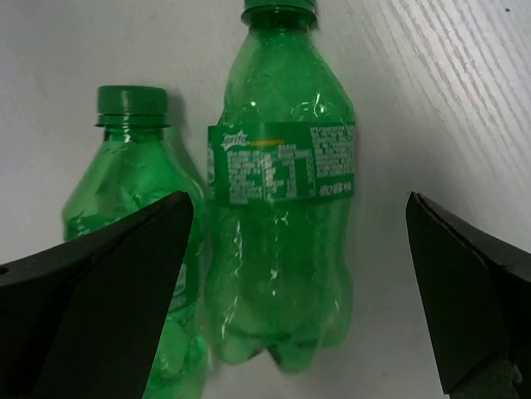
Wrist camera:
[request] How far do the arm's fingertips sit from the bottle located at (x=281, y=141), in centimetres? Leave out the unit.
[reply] 2.4
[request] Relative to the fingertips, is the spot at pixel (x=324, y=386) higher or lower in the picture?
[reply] lower
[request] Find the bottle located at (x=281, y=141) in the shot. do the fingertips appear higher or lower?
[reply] lower
